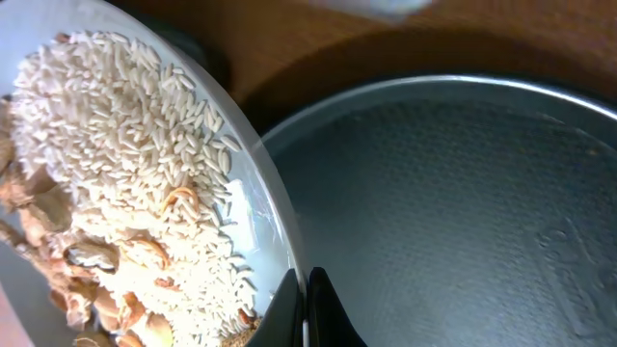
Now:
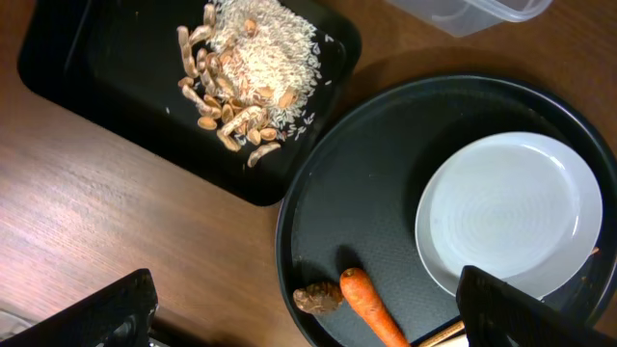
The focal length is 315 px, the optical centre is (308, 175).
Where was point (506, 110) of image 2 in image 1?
[503, 121]
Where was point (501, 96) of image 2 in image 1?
[489, 100]
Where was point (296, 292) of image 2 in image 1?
out of view
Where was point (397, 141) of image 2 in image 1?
[327, 185]
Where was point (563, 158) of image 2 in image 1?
out of view
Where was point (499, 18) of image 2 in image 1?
out of view
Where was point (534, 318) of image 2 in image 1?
on the gripper
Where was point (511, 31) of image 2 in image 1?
out of view
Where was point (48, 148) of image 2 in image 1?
out of view
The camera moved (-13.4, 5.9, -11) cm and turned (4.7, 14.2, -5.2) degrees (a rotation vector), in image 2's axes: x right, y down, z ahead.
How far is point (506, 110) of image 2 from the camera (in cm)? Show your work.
Same point in image 1: (503, 121)
Lens distortion: small
Without the rotation = (503, 121) rotated by (-4.7, -14.2, 5.2) degrees = (409, 164)
Disparity in x = 409 − 506 = -97 px
Pixels from centre = 409 − 308 = 101 px
Depth = (focal length × move right − pixels from centre × move ahead) / disparity = (315 × (-13.4) − 101 × (-11)) / (-97) = (-4221 − (-1111)) / (-97) = -3110 / (-97) = 32.1 cm
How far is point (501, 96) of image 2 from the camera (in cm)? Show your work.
Same point in image 1: (489, 100)
Lens distortion: small
Without the rotation = (489, 100) rotated by (-4.7, -14.2, 5.2) degrees = (399, 144)
Disparity in x = 399 − 501 = -102 px
Pixels from centre = 399 − 308 = 91 px
Depth = (focal length × move right − pixels from centre × move ahead) / disparity = (315 × (-13.4) − 91 × (-11)) / (-102) = (-4221 − (-1001)) / (-102) = -3220 / (-102) = 31.6 cm
